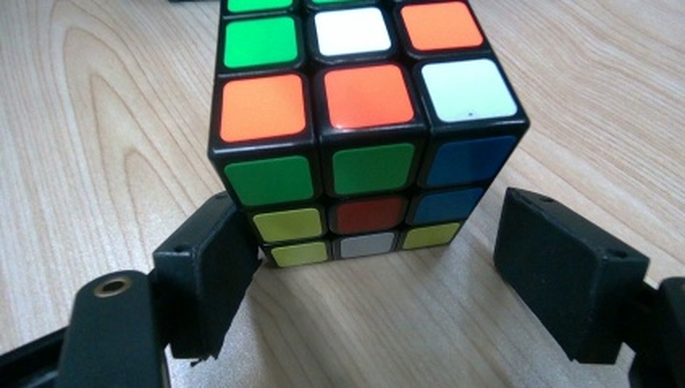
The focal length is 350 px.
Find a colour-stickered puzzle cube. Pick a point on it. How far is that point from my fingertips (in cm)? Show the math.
Where the fingertips would meet: at (369, 214), depth ≈ 11.2 cm
Colour-stickered puzzle cube: at (369, 125), depth ≈ 5.3 cm
Forward = object depth - fingertip depth = 5.3 - 11.2 = -5.9 cm
Right of the fingertips ≈ -0.5 cm
Down from the fingertips ≈ -1.7 cm
Straight-line distance = √(forward² + right² + down²) = √((-5.9)² + (-0.5)² + (-1.7)²) = 6.2 cm
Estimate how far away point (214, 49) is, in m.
0.156
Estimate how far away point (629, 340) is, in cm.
6.0
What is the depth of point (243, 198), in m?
0.062
